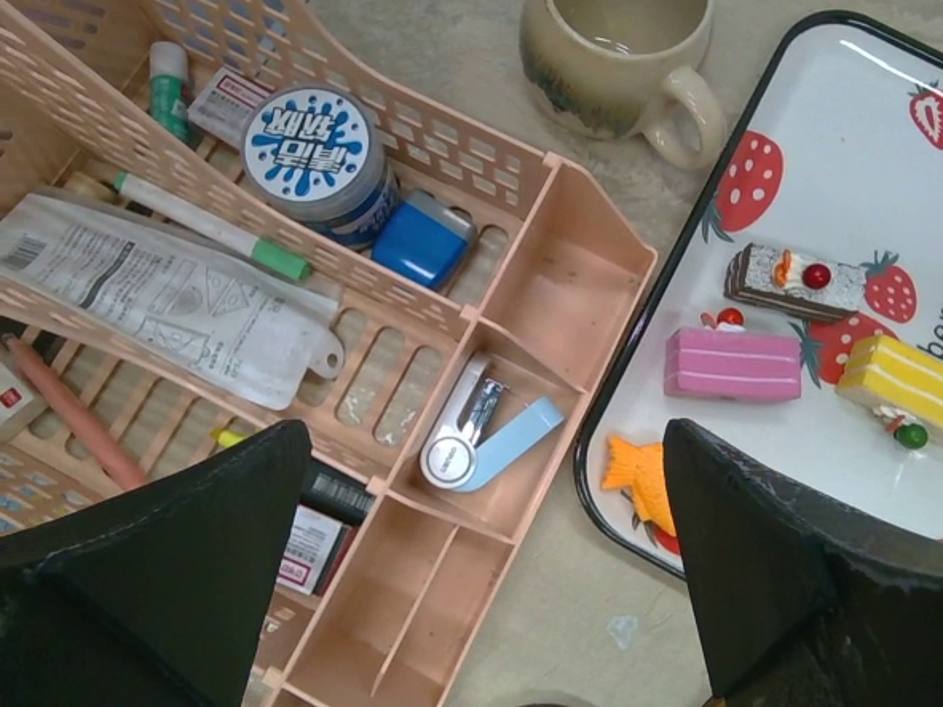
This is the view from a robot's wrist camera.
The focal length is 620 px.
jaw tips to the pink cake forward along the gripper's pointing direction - 4.8 inches
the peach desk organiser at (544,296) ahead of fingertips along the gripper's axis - 6.8 inches
